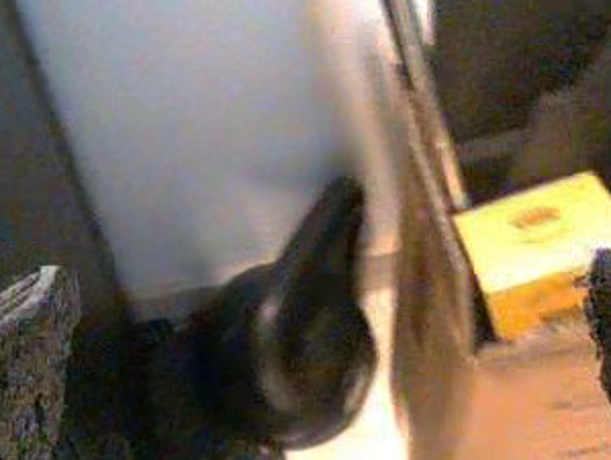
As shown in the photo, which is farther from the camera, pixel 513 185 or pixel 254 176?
pixel 254 176

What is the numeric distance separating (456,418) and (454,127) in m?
0.192

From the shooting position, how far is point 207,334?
0.819 m

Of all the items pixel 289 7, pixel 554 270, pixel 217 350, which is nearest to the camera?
pixel 554 270

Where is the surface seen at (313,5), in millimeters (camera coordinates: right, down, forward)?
(6, -179, 659)

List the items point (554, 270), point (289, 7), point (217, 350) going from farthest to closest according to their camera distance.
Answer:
point (217, 350)
point (289, 7)
point (554, 270)

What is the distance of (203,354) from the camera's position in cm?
82.9

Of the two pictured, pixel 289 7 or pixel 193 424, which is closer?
pixel 289 7

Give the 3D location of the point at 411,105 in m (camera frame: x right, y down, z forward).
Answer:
(0.066, -0.078, 0.522)

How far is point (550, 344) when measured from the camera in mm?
469

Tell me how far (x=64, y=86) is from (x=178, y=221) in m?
0.197

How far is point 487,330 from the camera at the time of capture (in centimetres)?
53.1

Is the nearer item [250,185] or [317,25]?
[317,25]

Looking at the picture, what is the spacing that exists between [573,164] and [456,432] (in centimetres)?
19.3

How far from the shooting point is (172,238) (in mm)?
835

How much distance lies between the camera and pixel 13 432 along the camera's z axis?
8.6 cm

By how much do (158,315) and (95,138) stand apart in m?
0.242

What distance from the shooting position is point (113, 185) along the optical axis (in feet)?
2.539

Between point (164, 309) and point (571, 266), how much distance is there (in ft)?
1.644

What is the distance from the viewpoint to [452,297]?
506 millimetres

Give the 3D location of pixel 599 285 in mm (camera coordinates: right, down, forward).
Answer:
(36, 7, 104)

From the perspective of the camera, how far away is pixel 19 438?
87 millimetres

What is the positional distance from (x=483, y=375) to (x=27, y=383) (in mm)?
433
